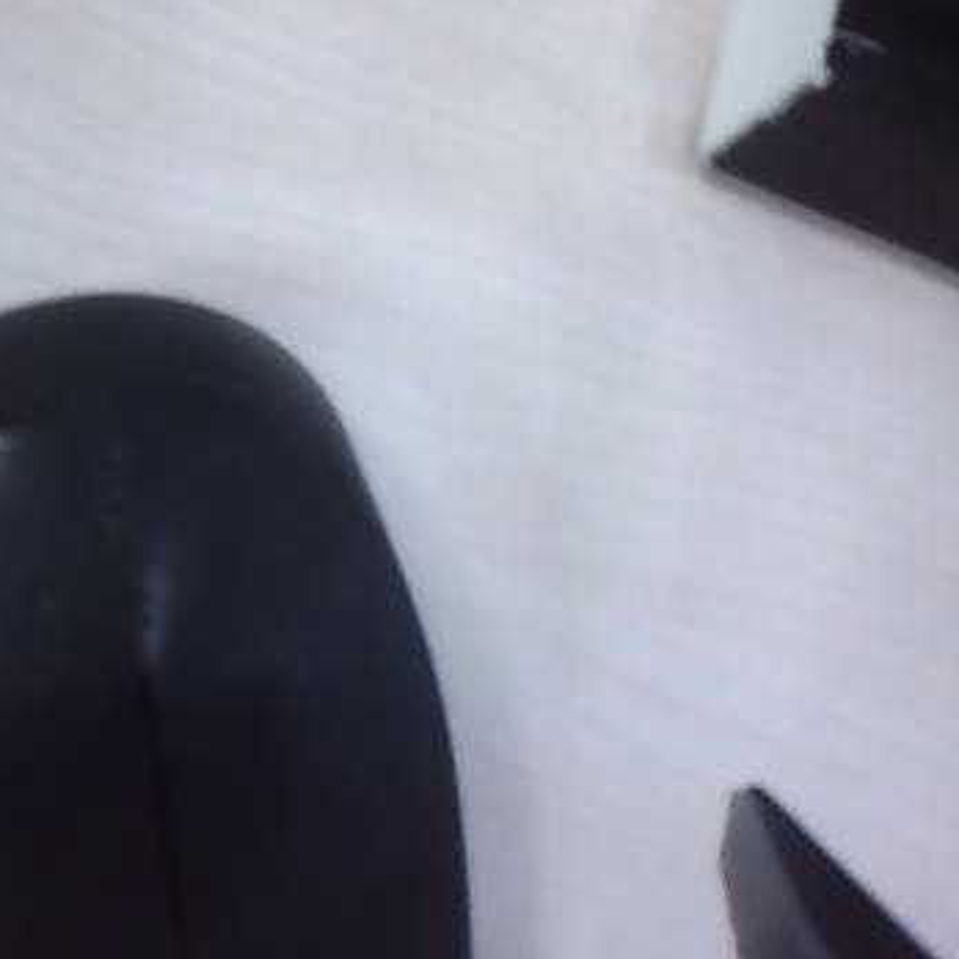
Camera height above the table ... 151 millimetres
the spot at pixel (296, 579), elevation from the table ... 26 millimetres
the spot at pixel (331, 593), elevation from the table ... 26 millimetres
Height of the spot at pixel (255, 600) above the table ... 26 millimetres
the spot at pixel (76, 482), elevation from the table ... 26 millimetres
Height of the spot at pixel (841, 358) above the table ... 0 millimetres
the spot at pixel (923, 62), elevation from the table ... 32 millimetres
